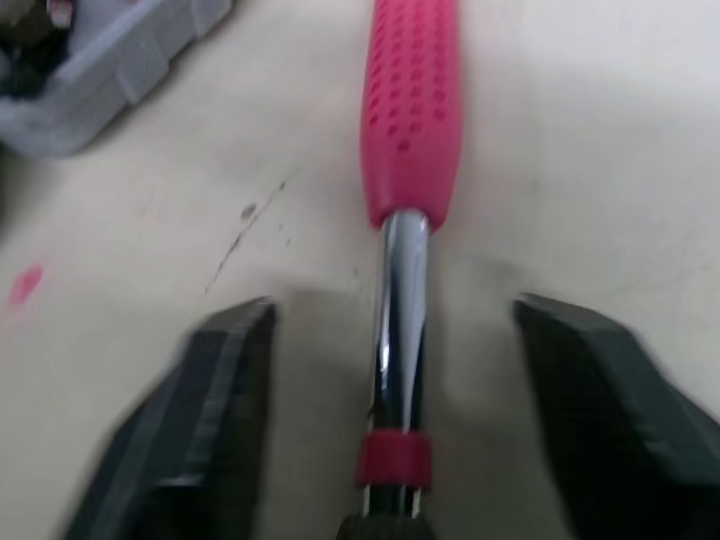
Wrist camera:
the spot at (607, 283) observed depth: 4.2 inches
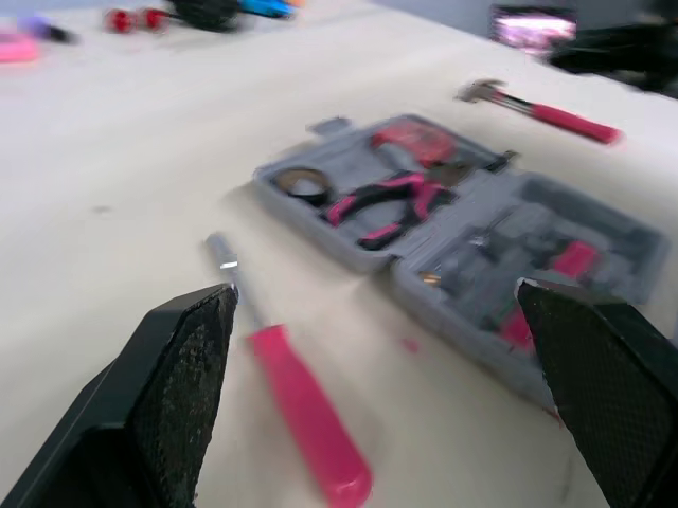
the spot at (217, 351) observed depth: 3.5 inches
